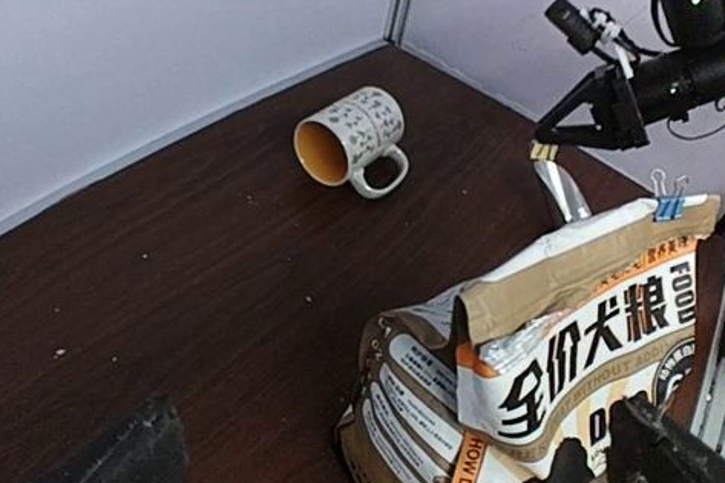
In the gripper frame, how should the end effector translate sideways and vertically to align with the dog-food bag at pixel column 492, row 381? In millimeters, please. 45 millimeters to the right, 96 millimeters down
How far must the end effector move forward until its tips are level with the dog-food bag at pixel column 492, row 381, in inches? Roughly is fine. 4 inches
